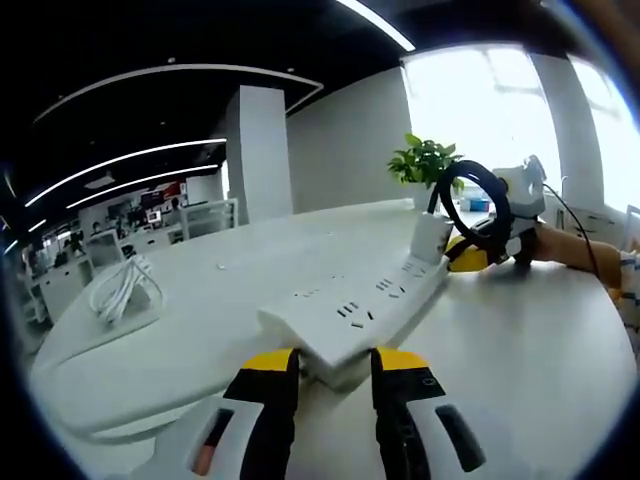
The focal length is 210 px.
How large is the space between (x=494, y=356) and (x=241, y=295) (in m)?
0.26

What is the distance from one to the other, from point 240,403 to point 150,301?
25.6 centimetres

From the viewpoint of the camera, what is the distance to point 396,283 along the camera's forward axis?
0.16 metres

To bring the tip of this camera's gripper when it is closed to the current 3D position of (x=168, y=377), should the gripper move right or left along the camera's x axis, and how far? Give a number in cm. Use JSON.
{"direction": "left", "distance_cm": 11.4}

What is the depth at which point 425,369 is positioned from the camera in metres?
0.08

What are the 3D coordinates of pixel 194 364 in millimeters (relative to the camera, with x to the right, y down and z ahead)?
(-102, 85, 119)

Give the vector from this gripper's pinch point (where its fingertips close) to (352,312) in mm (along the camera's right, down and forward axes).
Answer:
(17, -12, 5)

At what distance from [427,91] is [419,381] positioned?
276.5 centimetres

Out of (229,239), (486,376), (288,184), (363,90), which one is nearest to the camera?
(486,376)

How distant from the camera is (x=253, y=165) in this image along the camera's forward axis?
8.434 ft

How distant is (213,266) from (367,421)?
0.36m

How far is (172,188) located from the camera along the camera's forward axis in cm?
406.2

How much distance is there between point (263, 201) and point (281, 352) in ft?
9.57

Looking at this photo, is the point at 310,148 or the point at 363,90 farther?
the point at 310,148

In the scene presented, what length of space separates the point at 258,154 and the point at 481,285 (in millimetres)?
2977

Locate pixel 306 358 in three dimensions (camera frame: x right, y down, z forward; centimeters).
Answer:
(-1.3, 6.0, 10.7)

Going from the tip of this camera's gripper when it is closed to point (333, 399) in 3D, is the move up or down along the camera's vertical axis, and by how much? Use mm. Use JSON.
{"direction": "down", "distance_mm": 32}

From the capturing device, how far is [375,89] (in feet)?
7.05

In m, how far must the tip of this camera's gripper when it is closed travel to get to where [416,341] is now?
0.07

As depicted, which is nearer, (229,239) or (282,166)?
(229,239)

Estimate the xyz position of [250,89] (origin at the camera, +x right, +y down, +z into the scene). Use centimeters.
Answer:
(-111.8, -229.3, 219.9)

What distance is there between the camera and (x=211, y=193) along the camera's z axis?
15.597ft

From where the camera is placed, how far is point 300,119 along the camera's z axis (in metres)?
3.26

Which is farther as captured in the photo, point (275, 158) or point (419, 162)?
point (275, 158)

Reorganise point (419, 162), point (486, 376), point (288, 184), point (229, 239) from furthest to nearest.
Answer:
point (288, 184) > point (419, 162) > point (229, 239) > point (486, 376)

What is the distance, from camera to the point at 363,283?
0.518 feet

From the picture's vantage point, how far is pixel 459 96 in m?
1.50
